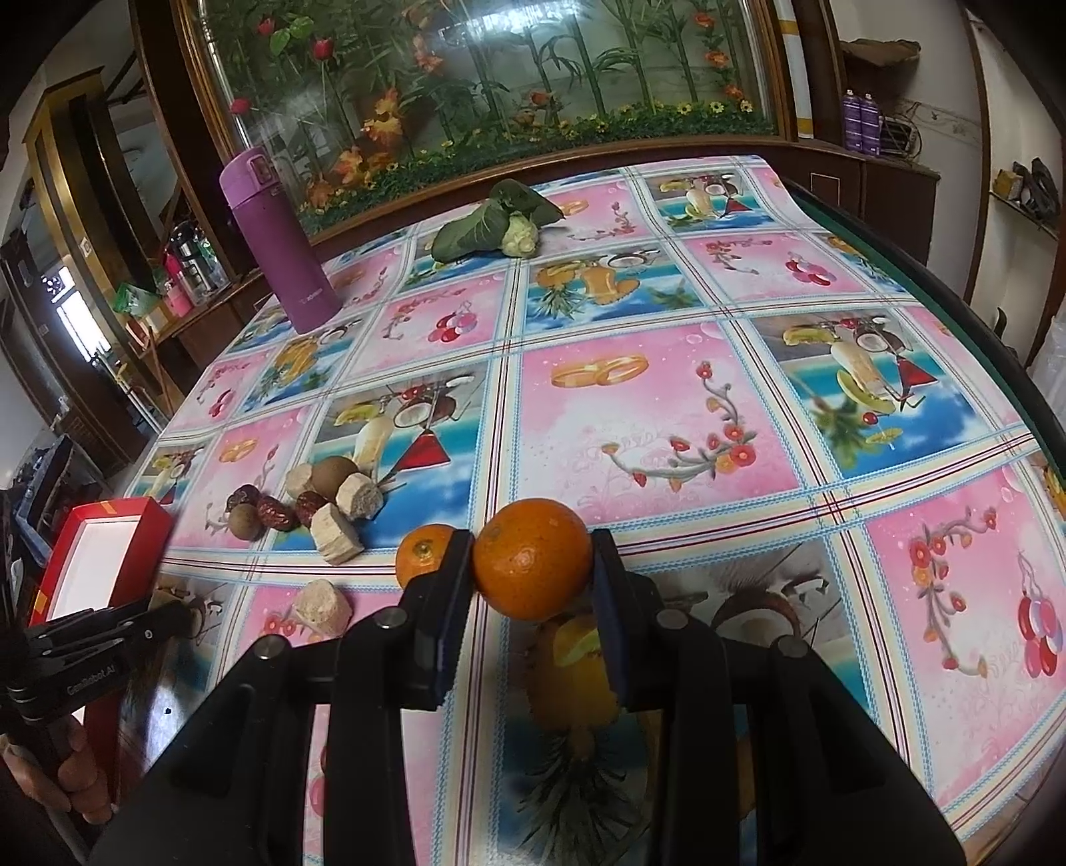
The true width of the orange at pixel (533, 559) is 0.03 meters.
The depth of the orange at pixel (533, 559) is 0.10 meters.
